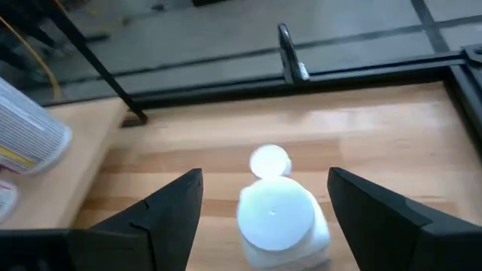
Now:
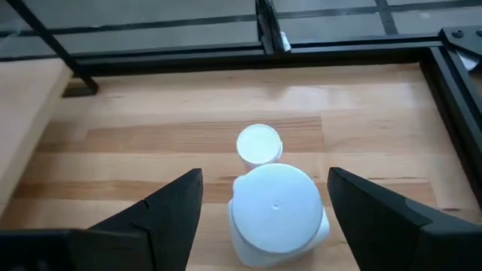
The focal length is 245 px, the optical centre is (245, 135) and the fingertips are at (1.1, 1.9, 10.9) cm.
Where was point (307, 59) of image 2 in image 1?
[328, 85]
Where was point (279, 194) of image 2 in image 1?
[275, 202]
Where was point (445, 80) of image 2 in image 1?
[466, 96]
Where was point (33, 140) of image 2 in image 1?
[97, 162]
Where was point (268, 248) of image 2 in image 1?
[265, 247]
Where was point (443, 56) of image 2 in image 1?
[465, 73]
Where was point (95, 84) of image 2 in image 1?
[145, 116]
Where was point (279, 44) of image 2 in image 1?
[297, 73]
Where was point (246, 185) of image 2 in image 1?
[249, 194]
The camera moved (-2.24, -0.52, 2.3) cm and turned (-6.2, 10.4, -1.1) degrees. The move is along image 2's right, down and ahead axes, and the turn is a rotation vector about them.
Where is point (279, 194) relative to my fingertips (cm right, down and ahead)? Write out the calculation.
Same point in image 1: (275, 202)
Lens distortion: small
With the camera's turn undone = (275, 202) rotated by (6.2, -10.4, 1.1) degrees = (229, 174)
Parallax in x = 229 - 279 = -50 px
Pixels from centre = 229 - 245 = -16 px
Depth = (focal length × move right - pixels from centre × move ahead) / parallax = (245 × (-2.24) - (-16) × 2.3) / (-50) = (-548.8 - (-36.8)) / (-50) = -512 / (-50) = 10.2 cm
Right of the camera = (x - centre x) × depth / focal length = (279 - 245) × 10.2 / 245 = 1.4 cm
Down from the camera = (y - centre y) × depth / focal length = (194 - 135) × 10.2 / 245 = 2.5 cm
Offset = (right, down, depth) - fingertips = (1.4, 2.5, 10.2) - (1.1, 1.9, 10.9) = (0.3, 0.6, -0.7) cm
Between the fingers? yes
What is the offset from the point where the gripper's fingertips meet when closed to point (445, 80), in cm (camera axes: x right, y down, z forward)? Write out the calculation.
Same point in image 1: (466, 96)
Lens distortion: small
With the camera's turn undone = (466, 96) rotated by (6.2, -10.4, 1.1) degrees = (400, 79)
Parallax in x = 400 - 445 = -45 px
Pixels from centre = 400 - 245 = 155 px
Depth = (focal length × move right - pixels from centre × move ahead) / parallax = (245 × (-2.24) - 155 × 2.3) / (-45) = (-548.8 - 356.5) / (-45) = -905.3 / (-45) = 20.1 cm
Right of the camera ≈ 16.6 cm
Down from the camera ≈ -4.6 cm
Offset = (right, down, depth) - fingertips = (16.6, -4.6, 20.1) - (1.1, 1.9, 10.9) = (15.5, -6.5, 9.2) cm
Between the fingers? no
